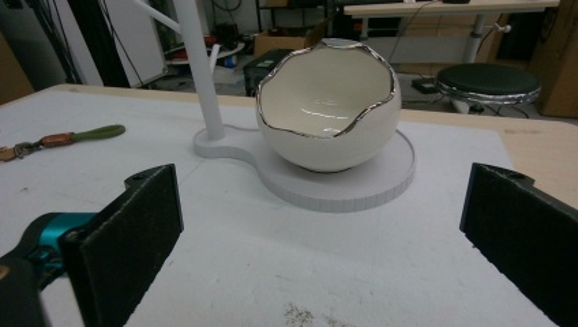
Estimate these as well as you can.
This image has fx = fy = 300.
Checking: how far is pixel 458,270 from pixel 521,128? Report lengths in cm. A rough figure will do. Approximately 30 cm
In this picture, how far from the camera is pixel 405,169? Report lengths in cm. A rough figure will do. Approximately 29 cm
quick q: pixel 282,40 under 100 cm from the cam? Nope
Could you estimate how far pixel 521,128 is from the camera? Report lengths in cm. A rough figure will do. Approximately 40 cm
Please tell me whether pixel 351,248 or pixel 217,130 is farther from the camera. Pixel 217,130
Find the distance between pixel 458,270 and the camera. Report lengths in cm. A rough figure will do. Approximately 21 cm
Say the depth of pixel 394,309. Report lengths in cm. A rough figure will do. Approximately 19 cm
